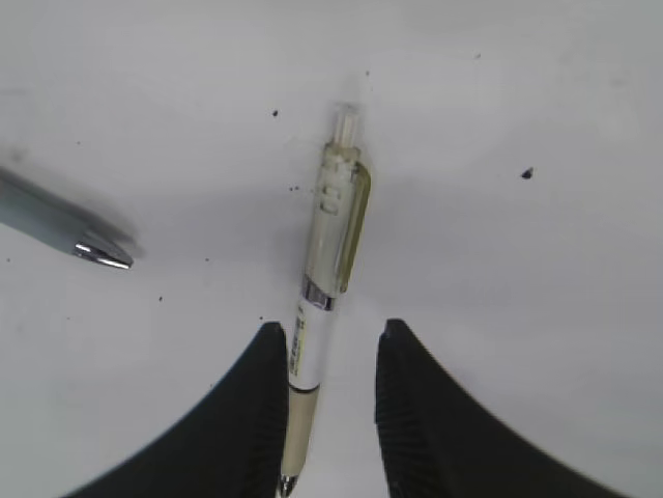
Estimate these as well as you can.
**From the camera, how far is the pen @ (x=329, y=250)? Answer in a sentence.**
Along the camera's viewing axis, the pen @ (x=329, y=250) is 15.7 centimetres out.

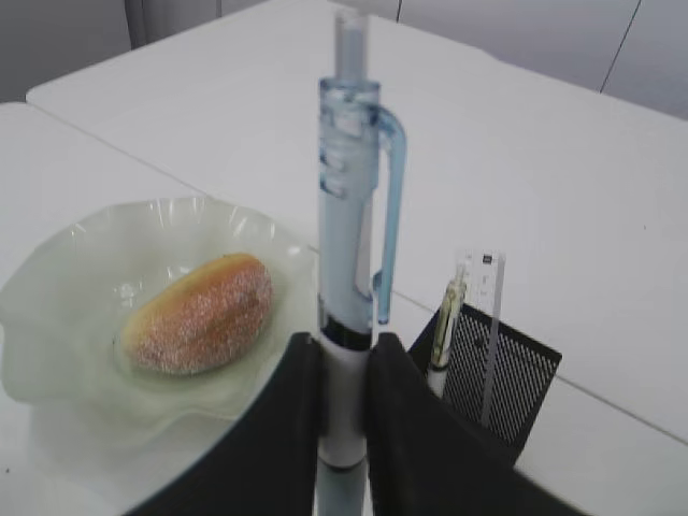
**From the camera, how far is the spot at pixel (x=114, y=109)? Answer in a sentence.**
Along the camera's viewing axis, the spot at pixel (x=114, y=109) is 67.4 centimetres out.

